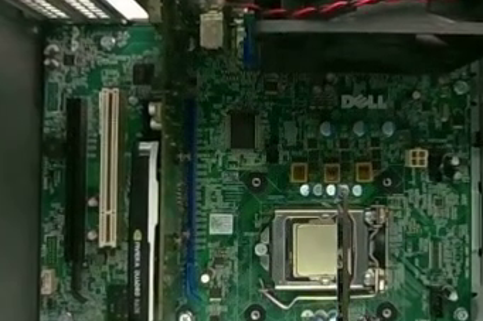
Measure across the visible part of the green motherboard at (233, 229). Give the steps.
Actual size ≈ 24.2 cm
Edges: (43, 229), (469, 229)
Size in the image = 469 − 43 = 426 px
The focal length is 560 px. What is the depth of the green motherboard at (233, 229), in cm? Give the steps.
Depth = focal length × actual size / size in the image = 560 × 24.2 / 426 = 31.8 cm
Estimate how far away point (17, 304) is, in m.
0.288
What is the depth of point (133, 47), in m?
0.318
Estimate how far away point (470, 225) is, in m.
0.328
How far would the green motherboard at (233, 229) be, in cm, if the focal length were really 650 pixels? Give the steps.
Depth = focal length × actual size / size in the image = 650 × 24.2 / 426 = 36.9 cm
